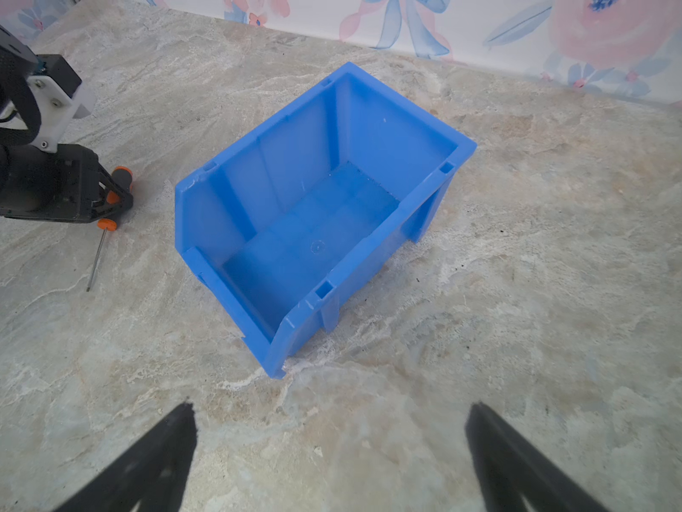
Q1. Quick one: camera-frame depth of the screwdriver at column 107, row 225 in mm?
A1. 337 mm.

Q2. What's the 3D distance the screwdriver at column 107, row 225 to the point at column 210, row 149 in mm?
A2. 155 mm.

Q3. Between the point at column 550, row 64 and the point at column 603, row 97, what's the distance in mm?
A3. 85 mm.

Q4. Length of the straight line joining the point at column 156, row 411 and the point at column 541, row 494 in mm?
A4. 312 mm.

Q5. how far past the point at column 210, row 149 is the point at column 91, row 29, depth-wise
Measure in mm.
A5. 127 mm.

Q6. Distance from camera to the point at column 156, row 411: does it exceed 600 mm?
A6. No.

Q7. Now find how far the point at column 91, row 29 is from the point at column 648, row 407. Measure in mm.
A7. 944 mm.

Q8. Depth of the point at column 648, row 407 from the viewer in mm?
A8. 262 mm.

